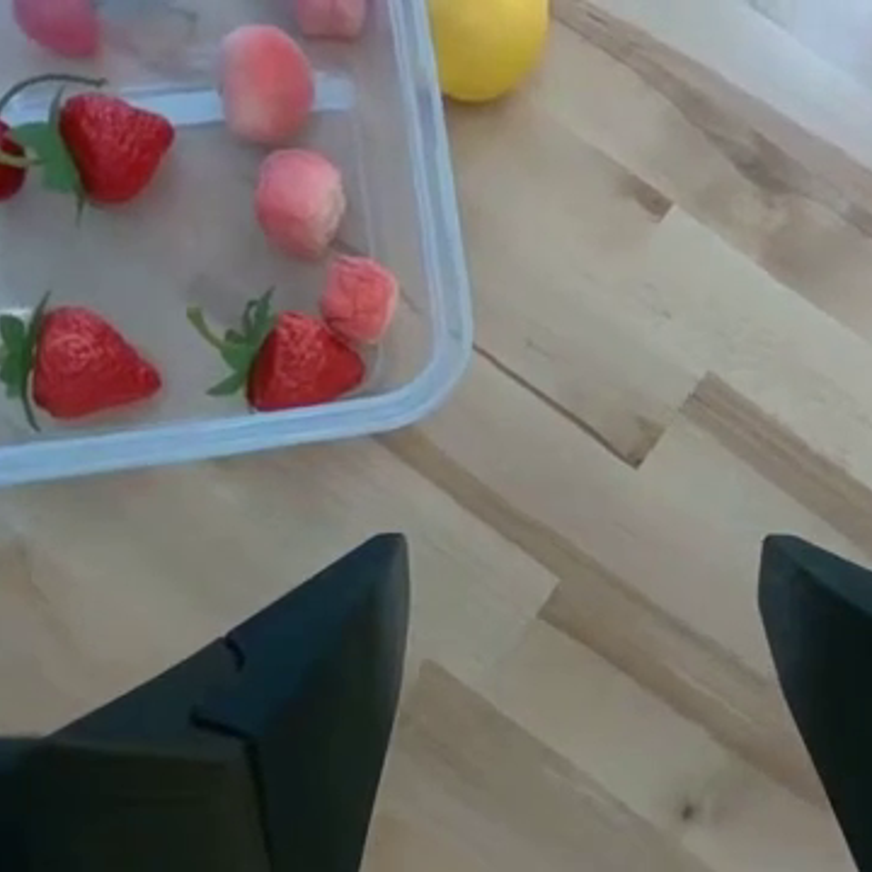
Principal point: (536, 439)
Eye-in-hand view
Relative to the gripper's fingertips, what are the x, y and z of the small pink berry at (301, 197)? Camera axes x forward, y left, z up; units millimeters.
(133, 82, 92)
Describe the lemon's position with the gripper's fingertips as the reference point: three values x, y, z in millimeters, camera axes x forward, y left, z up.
(148, 25, 138)
